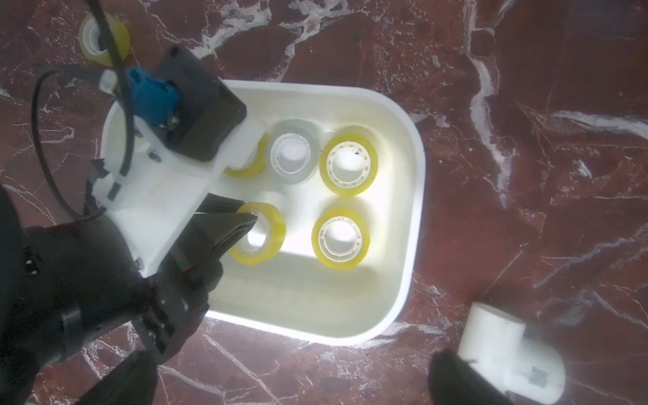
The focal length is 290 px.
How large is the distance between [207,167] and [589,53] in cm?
29.0

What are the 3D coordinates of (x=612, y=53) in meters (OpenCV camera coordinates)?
(0.211, -0.103, 0.241)

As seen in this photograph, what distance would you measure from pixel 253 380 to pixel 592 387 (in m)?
0.281

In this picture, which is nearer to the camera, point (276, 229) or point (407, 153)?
point (407, 153)

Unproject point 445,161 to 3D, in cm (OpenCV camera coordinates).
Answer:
(9.9, -3.2, 25.6)

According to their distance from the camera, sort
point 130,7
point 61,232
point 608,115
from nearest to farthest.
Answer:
1. point 61,232
2. point 608,115
3. point 130,7

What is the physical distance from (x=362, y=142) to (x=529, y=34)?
148mm

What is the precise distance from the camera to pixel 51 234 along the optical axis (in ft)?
0.381

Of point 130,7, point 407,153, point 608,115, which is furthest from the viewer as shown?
point 130,7

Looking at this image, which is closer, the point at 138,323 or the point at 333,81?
the point at 138,323

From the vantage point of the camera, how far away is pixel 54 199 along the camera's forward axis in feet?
0.969

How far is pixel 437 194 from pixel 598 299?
0.454 ft

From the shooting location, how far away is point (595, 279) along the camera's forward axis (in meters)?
0.251

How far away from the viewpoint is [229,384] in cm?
28.6

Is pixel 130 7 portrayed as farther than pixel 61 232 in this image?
Yes

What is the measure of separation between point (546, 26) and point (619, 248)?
0.546 feet

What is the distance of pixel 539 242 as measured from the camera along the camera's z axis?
0.253 metres

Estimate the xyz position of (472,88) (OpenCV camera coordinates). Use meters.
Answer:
(0.118, -0.086, 0.251)

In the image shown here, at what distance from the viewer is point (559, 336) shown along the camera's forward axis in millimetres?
256

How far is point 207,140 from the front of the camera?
0.375ft

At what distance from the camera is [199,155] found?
0.381 feet

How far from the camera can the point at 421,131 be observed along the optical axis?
25.7 centimetres

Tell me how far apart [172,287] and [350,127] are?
7.17 inches
